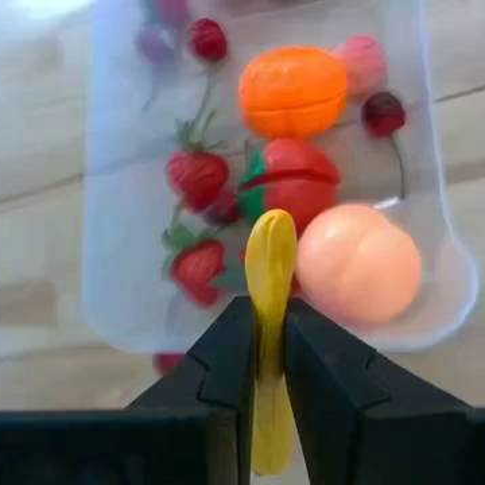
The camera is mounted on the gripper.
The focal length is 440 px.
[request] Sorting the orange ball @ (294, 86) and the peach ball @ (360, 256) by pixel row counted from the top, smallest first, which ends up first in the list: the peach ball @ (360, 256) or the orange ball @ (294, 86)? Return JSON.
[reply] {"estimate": "the orange ball"}
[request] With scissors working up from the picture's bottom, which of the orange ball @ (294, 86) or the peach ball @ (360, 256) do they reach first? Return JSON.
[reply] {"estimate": "the peach ball"}
